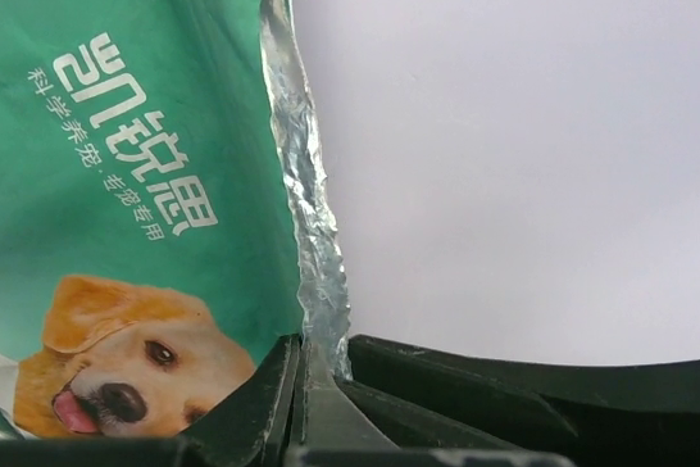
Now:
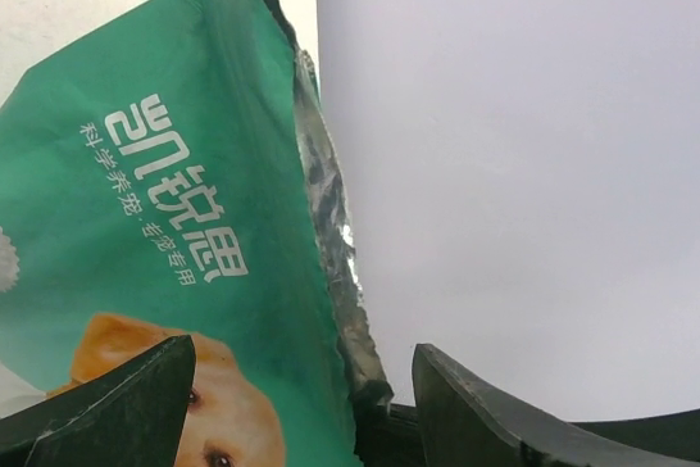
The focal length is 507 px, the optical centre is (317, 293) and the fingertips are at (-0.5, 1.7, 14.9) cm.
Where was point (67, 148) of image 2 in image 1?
[16, 96]
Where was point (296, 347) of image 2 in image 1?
[269, 297]
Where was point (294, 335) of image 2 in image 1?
[266, 285]
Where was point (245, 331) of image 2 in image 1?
[219, 284]
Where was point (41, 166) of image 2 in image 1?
out of view
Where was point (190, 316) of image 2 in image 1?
[161, 272]
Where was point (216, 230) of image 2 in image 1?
[180, 180]
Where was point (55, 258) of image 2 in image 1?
[15, 217]
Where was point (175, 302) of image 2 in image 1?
[144, 258]
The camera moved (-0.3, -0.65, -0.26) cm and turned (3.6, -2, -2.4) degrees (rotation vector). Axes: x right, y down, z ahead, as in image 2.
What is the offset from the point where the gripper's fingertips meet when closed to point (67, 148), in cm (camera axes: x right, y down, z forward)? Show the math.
Match in image 1: (16, 96)
Lens distortion: small
Corrected for the turn = (16, 96) rotated by (-3.6, 2, 2.4) degrees = (53, 124)
Shift in y = 124 − 148 = -24 px
Pixels from centre = 124 − 293 = -169 px
Depth = (focal length × move down − pixels from centre × move ahead) ÷ shift = (507 × (-0.65) − (-169) × (-0.26)) ÷ (-24) = (-329.55 − 43.94) ÷ (-24) = -373.49 ÷ (-24) = 15.6 cm
Right of the camera = (x − centre x) × depth ÷ focal length = (67 − 317) × 15.6 ÷ 507 = -7.7 cm
Down from the camera = (y − centre y) × depth ÷ focal length = (148 − 293) × 15.6 ÷ 507 = -4.5 cm
Offset = (right, down, depth) − fingertips = (-7.7, -4.5, 15.6) − (-0.5, 1.7, 14.9) = (-7.2, -6.2, 0.7) cm
Between the fingers? no
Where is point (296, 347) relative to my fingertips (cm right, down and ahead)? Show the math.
Match in image 1: (269, 297)
Lens distortion: small
Corrected for the turn = (269, 297) rotated by (-3.6, 2, 2.4) degrees = (286, 327)
Shift in y = 327 − 347 = -20 px
Pixels from centre = 327 − 293 = 34 px
Depth = (focal length × move down − pixels from centre × move ahead) ÷ shift = (507 × (-0.65) − 34 × (-0.26)) ÷ (-20) = (-329.55 − (-8.84)) ÷ (-20) = -320.71 ÷ (-20) = 16.0 cm
Right of the camera = (x − centre x) × depth ÷ focal length = (296 − 317) × 16.0 ÷ 507 = -0.7 cm
Down from the camera = (y − centre y) × depth ÷ focal length = (347 − 293) × 16.0 ÷ 507 = 1.7 cm
Offset = (right, down, depth) − fingertips = (-0.7, 1.7, 16.0) − (-0.5, 1.7, 14.9) = (-0.2, 0.0, 1.1) cm
Between the fingers? maybe
